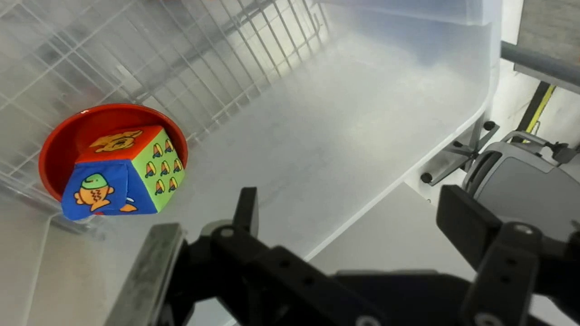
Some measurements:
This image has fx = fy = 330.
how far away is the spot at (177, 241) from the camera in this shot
10.9 cm
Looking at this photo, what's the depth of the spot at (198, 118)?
47.2 cm
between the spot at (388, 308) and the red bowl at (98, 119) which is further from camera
the red bowl at (98, 119)
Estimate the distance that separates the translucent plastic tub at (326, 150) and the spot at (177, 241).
29.8 cm
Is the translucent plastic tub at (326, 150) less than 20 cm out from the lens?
no
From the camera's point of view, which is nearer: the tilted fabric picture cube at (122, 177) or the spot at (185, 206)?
the tilted fabric picture cube at (122, 177)
